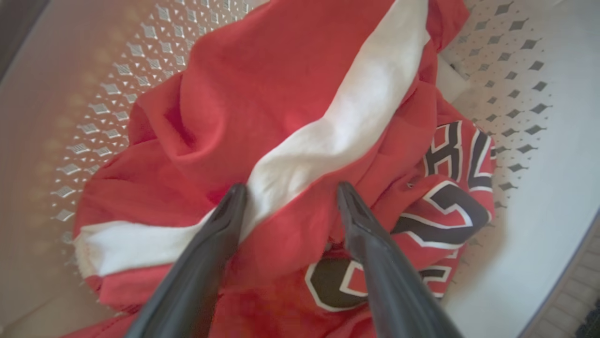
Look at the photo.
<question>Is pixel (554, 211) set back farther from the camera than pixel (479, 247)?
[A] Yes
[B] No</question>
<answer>B</answer>
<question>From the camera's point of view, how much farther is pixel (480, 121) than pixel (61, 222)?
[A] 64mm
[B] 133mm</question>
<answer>A</answer>
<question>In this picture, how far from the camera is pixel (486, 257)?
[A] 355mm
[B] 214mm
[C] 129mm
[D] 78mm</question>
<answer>C</answer>
